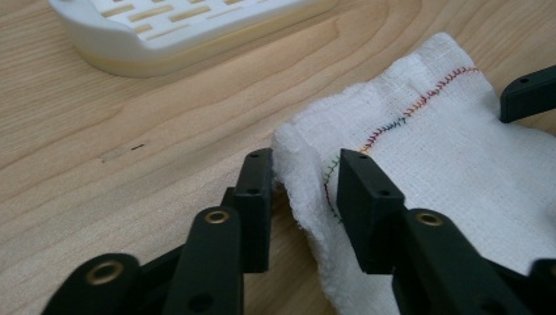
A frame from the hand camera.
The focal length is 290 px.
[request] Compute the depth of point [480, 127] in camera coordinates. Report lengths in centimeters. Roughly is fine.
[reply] 13 centimeters.
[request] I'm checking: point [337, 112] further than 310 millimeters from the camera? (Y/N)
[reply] N.
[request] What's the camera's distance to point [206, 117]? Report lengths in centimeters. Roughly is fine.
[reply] 13 centimeters.
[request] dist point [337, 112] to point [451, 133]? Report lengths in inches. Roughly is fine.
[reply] 2 inches.
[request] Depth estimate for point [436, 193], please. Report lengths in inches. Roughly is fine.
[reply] 4 inches.
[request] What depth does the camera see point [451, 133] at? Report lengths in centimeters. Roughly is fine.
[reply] 13 centimeters.
